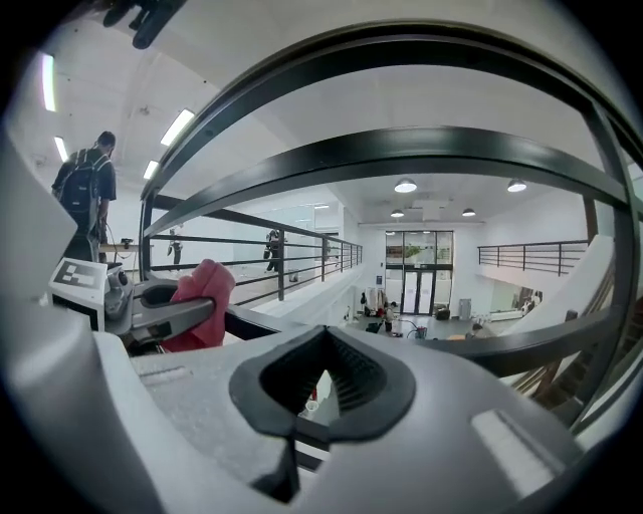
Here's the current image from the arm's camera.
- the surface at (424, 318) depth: 6.20 metres
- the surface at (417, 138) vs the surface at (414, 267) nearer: the surface at (417, 138)
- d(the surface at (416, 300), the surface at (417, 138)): 8.16 metres
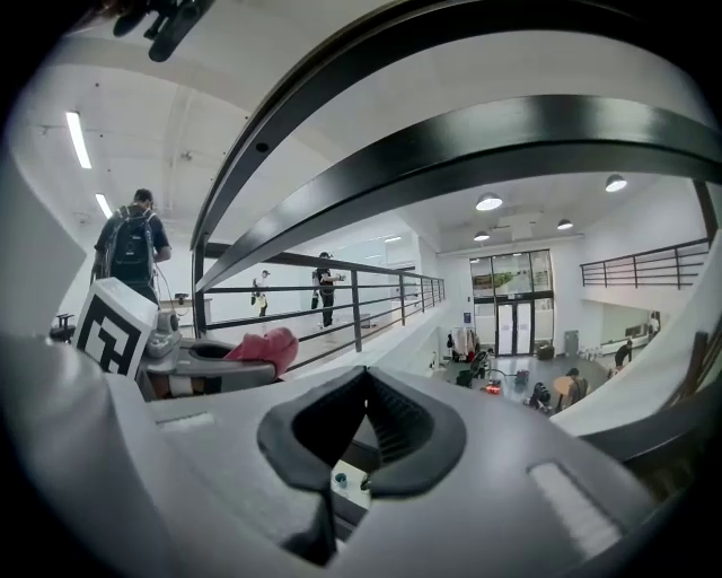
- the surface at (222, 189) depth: 0.26 metres
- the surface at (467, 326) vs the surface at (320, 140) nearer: the surface at (320, 140)
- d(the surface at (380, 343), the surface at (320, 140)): 2.13 metres
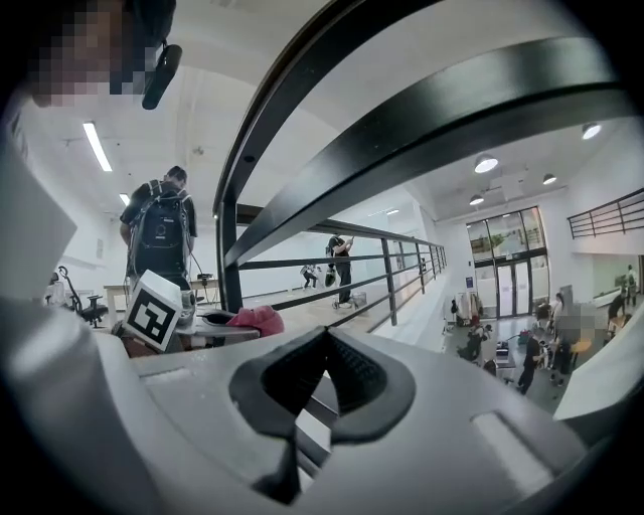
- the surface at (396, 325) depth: 1.24 metres
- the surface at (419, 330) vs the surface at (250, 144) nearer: the surface at (250, 144)
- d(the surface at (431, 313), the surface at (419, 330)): 0.41 metres
